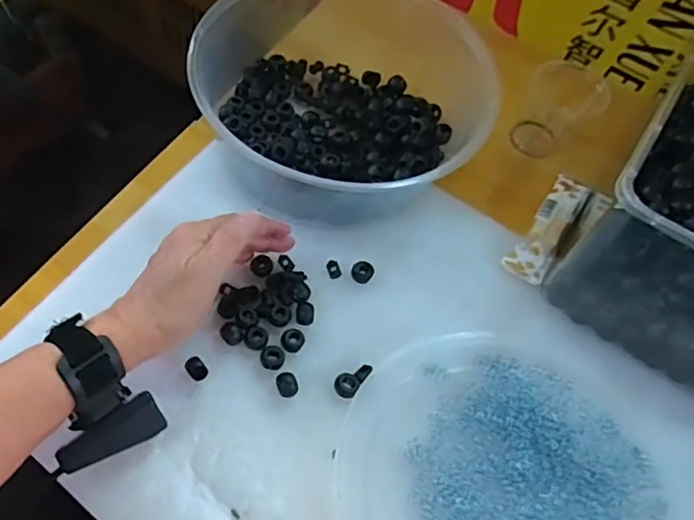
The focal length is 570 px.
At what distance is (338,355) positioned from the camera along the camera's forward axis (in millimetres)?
444

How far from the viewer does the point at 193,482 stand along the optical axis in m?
0.38

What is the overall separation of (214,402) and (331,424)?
0.09 meters

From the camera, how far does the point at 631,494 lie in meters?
0.44

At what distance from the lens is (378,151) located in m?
0.53

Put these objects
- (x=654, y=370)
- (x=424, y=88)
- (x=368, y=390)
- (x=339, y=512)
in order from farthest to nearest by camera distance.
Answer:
(x=424, y=88)
(x=654, y=370)
(x=368, y=390)
(x=339, y=512)

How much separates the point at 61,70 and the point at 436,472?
1.04 meters

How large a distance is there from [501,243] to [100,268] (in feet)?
1.10

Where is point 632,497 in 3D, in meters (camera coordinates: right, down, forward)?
(0.193, 0.166, 0.438)

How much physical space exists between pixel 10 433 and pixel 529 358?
1.227 feet

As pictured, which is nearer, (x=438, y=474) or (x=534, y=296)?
(x=438, y=474)

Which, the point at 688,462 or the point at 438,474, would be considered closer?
the point at 438,474

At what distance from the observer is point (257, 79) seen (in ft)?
1.79

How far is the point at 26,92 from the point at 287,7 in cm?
56.0

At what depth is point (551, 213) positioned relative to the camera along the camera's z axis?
21.48 inches

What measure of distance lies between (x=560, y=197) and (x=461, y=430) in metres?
0.24

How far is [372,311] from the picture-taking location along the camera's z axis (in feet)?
1.53

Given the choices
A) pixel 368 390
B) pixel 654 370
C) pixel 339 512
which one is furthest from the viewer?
pixel 654 370

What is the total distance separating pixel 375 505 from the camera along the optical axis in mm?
397

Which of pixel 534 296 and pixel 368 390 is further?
pixel 534 296

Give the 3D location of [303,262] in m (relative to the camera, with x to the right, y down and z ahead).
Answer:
(-0.038, 0.003, 0.474)

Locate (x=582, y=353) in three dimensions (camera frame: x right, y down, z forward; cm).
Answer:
(17.9, 7.4, 49.0)

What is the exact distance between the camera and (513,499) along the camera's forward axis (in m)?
0.42
